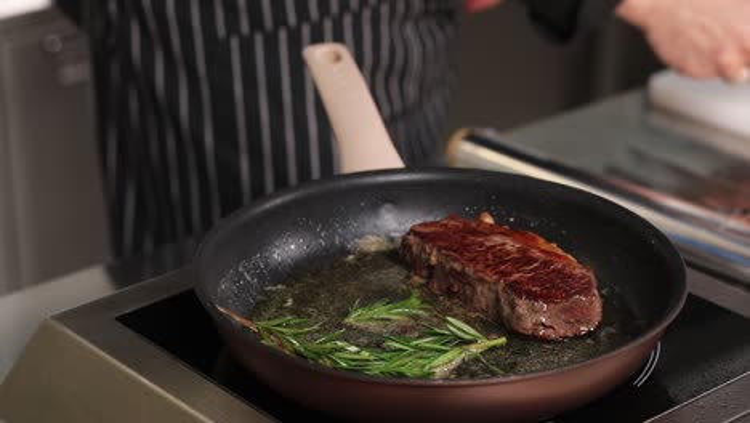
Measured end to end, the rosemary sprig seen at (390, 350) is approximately 0.153 metres.
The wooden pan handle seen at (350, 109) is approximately 0.030 metres in width.
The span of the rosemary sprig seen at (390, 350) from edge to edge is 0.040 metres.
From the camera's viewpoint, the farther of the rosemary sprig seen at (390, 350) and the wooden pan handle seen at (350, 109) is the wooden pan handle.
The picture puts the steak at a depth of 1.194 metres.
